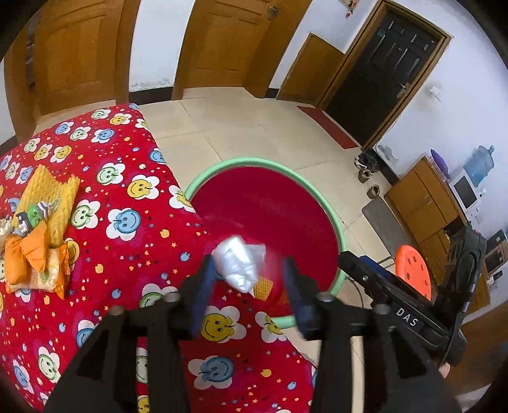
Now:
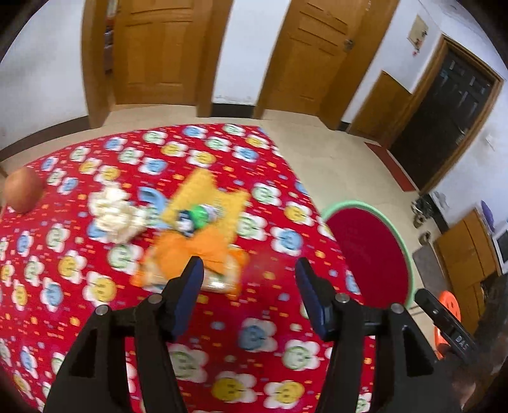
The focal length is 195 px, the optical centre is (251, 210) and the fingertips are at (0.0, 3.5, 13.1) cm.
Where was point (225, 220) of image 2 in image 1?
[56, 214]
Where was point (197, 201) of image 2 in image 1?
[33, 201]
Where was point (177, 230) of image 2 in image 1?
[18, 233]
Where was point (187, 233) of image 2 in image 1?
[23, 234]
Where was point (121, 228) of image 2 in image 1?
out of view
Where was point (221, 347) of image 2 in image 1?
[64, 350]
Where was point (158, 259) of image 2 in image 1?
[5, 266]
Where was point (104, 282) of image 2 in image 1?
out of view
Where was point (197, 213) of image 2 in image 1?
[30, 213]
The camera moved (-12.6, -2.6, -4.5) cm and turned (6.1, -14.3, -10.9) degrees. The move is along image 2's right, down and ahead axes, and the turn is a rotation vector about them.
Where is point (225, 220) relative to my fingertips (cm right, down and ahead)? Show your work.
Match in image 1: (56, 214)
Lens distortion: too large to triangulate
Estimated depth ≈ 20.5 cm
Right of the camera = (x − centre x) × depth ÷ focal length = (225 − 251) × 20.5 ÷ 195 = -2.7 cm
Down from the camera = (y − centre y) × depth ÷ focal length = (220 − 210) × 20.5 ÷ 195 = 1.1 cm
Offset = (right, down, depth) − fingertips = (-2.7, 1.1, 20.5) − (0.0, 3.5, 13.1) = (-2.7, -2.4, 7.4) cm
Would the fingertips close on that exact spot? no
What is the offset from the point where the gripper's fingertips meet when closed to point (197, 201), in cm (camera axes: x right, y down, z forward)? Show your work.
Match in image 1: (33, 201)
Lens distortion: too large to triangulate
Estimated depth ≈ 19.6 cm
Right of the camera ≈ -5.6 cm
Down from the camera ≈ -0.9 cm
Offset = (right, down, depth) − fingertips = (-5.6, -0.9, 19.6) − (0.0, 3.5, 13.1) = (-5.6, -4.4, 6.5) cm
Would the fingertips close on that exact spot? no
